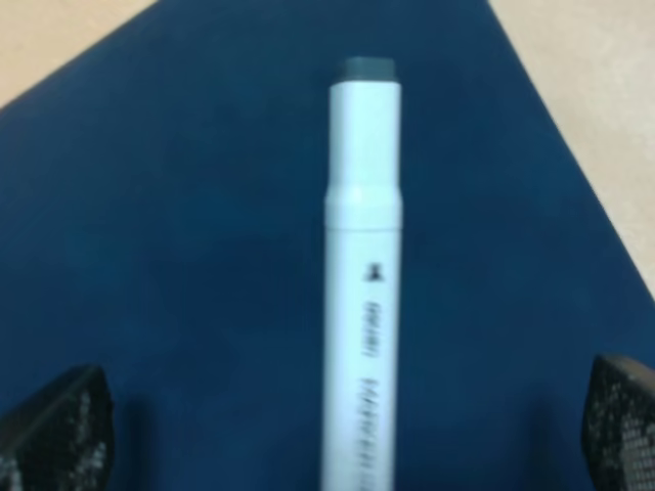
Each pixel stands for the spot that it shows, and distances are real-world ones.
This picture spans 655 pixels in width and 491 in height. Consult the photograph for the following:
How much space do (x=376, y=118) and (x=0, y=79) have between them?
0.089 m

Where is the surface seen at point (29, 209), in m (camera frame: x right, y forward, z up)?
(-0.067, 0.140, 0.008)

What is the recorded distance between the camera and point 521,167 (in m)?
0.150

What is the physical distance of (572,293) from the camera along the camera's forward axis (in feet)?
0.515

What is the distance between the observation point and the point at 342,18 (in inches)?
5.54

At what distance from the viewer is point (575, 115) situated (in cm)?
16.8

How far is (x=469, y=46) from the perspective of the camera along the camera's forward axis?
0.473 feet

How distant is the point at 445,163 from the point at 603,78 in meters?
0.055

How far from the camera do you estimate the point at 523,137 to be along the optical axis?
0.489 feet

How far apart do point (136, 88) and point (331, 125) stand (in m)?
0.044

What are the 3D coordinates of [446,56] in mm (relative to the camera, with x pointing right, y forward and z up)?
(27, 144, 44)

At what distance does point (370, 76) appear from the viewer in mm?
134

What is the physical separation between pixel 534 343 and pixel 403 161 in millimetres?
57

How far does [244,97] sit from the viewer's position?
142 mm

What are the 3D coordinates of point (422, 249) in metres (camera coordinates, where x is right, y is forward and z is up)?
(0.022, 0.151, -0.001)

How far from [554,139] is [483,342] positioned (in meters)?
0.052

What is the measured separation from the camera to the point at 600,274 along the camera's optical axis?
6.18 inches

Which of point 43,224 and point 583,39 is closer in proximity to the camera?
point 43,224

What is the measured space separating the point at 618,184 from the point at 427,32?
0.072m

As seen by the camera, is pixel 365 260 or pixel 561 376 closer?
pixel 365 260

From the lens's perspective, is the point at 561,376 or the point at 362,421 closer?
the point at 362,421
